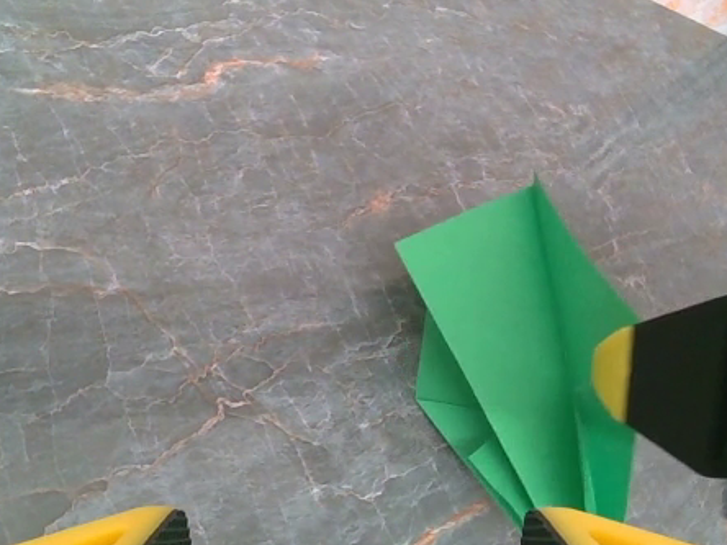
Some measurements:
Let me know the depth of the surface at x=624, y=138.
about 54.4 centimeters
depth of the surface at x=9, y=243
about 25.2 centimeters
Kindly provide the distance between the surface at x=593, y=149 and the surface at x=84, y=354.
about 41.0 centimeters
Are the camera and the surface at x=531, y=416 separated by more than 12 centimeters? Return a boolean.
true
